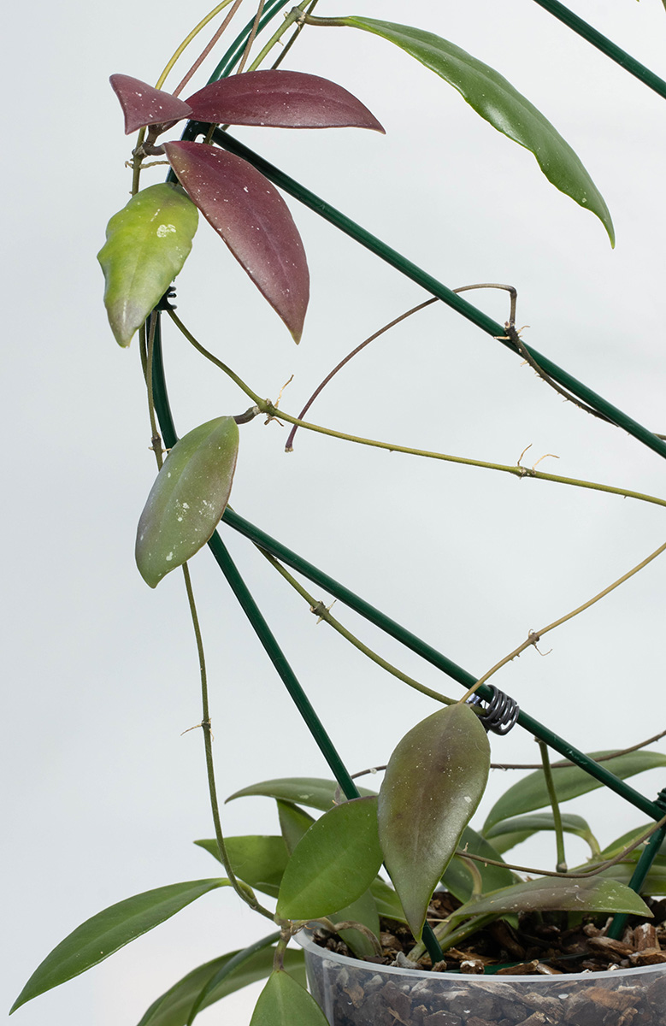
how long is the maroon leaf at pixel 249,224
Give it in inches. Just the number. 2.2
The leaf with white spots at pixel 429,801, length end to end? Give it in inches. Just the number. 2.4
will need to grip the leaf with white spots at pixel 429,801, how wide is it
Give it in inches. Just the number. 1.0
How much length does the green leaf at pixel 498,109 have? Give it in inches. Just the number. 3.5
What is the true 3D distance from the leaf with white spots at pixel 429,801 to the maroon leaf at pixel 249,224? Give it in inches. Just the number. 6.0
